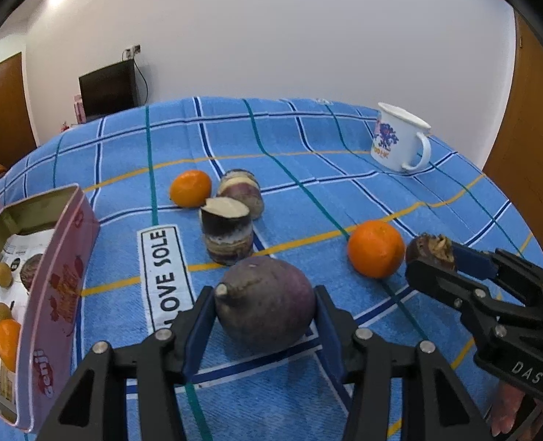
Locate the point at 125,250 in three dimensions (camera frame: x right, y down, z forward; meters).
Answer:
(-0.120, 0.023, 0.154)

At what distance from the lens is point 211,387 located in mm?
93

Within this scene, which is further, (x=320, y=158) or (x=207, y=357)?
(x=320, y=158)

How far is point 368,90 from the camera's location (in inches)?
39.00

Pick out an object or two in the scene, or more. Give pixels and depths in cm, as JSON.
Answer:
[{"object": "purple root", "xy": [267, 302], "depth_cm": 8.8}]

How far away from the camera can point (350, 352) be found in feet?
0.22

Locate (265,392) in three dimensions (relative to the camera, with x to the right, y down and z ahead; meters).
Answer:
(-0.003, 0.092, 0.095)

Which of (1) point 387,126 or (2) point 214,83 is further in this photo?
(2) point 214,83

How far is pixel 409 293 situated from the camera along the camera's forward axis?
150mm

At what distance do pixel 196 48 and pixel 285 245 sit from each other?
148.5cm

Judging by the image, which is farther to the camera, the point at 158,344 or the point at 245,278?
the point at 245,278

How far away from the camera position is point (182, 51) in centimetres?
106.2

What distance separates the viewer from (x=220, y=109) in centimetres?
30.3

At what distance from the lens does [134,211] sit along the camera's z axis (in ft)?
0.62

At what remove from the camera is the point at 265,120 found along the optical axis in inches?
12.63

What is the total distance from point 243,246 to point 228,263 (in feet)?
0.06

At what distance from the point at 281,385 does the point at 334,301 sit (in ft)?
0.23

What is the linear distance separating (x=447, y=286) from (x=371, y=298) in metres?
0.07
